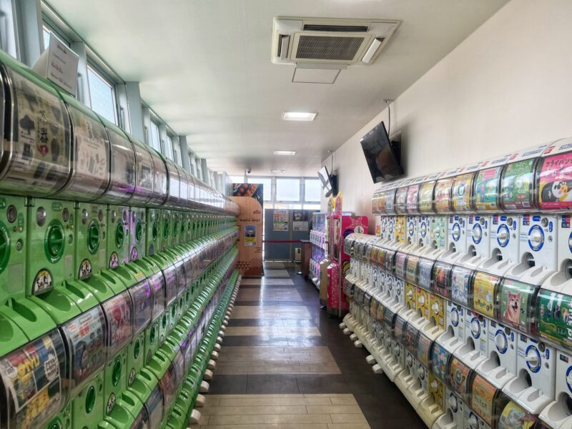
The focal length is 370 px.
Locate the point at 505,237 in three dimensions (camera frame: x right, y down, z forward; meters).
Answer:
(1.35, 0.14, 2.30)

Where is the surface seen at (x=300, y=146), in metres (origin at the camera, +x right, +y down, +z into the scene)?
(0.35, -1.60, 8.81)

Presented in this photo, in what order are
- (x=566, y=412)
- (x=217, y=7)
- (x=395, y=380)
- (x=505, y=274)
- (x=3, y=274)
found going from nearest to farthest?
(x=3, y=274), (x=566, y=412), (x=505, y=274), (x=217, y=7), (x=395, y=380)

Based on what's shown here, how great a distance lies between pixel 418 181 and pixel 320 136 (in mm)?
4327

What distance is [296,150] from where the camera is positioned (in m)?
9.29

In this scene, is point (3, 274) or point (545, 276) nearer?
point (3, 274)

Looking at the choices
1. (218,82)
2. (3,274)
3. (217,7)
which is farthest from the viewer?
(218,82)

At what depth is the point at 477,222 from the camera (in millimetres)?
2604

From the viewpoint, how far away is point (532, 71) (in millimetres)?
2447

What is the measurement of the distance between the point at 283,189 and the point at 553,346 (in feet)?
46.5

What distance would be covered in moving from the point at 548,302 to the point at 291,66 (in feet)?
10.5

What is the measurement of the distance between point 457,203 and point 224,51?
253 cm

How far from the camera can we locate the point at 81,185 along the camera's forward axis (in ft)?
3.79

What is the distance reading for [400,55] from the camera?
12.0ft

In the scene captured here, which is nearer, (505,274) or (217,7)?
(505,274)

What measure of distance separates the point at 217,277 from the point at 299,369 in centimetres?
170

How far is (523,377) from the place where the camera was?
2.07 meters

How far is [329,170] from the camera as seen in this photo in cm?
1018

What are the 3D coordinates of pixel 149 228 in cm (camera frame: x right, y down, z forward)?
(-82, 8, 222)

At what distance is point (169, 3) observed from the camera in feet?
9.16

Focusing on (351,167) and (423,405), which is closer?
(423,405)

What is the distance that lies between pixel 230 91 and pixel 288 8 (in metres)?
2.14

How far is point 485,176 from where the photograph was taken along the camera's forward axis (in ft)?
7.91
